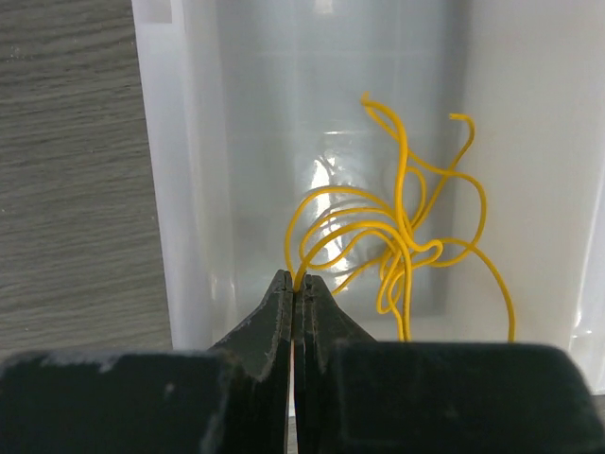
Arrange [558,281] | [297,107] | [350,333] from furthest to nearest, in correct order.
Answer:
1. [297,107]
2. [558,281]
3. [350,333]

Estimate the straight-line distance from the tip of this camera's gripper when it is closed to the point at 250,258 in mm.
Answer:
38

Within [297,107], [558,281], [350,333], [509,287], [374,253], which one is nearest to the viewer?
[350,333]

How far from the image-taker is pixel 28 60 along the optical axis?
15.2cm

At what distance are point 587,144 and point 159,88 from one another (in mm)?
106

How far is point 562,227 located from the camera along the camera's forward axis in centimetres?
11.5

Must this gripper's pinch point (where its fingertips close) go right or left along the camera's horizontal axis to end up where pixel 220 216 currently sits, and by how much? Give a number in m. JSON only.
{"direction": "left", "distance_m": 0.033}

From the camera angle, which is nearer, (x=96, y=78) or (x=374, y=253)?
(x=96, y=78)

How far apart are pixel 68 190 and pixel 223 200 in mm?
63

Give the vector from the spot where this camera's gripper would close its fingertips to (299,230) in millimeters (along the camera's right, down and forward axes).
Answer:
(0, -17, 30)

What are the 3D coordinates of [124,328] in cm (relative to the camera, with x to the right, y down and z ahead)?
(-8.2, 4.7, 18.8)

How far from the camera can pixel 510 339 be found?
141 mm

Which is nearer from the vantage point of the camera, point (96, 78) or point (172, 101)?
point (172, 101)

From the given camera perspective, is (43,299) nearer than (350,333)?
No

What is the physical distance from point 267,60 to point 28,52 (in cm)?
8.8

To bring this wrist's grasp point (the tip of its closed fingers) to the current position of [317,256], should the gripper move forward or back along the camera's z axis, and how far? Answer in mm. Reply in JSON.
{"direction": "forward", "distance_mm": 33}

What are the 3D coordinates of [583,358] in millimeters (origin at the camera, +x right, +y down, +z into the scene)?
(83, 39, 118)

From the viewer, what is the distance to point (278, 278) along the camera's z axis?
0.435ft

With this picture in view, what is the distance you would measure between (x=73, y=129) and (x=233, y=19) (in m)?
0.076

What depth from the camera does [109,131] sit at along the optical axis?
0.162 meters

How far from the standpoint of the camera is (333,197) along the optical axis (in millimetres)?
176

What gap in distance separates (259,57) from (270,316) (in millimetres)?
105

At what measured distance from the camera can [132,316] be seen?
18.6 cm

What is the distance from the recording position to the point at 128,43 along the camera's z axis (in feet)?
0.504

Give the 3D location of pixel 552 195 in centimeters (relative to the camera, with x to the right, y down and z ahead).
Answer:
(7.3, -0.9, 11.8)

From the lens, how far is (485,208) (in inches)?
6.10
